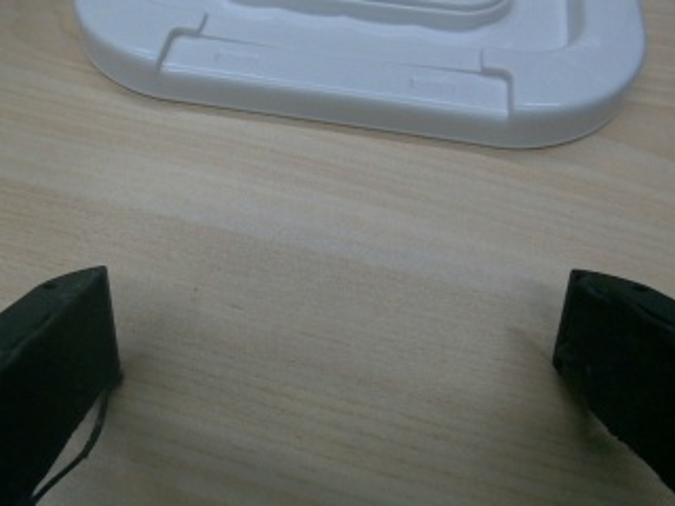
Which has the larger distance to the camera, the surface at (285, 226) or the white lid at (355, 53)? Answer in JSON. Answer: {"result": "white lid at (355, 53)"}
Give the depth of the surface at (98, 416) relative to the camera. Report lengths in mm. Answer in JSON. Answer: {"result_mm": 88}
Of the surface at (131, 201) and the surface at (659, 125), which sits deeper in the scene? Answer in JSON. Answer: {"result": "surface at (659, 125)"}
What distance is the surface at (555, 68) from the camera at? Report lengths in mm. Answer in JSON. Answer: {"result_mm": 127}
How far would I have to move to get from the surface at (285, 226) to the surface at (659, 125) in a straight line? Report lengths in mm. Answer in JSON. Answer: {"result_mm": 109}
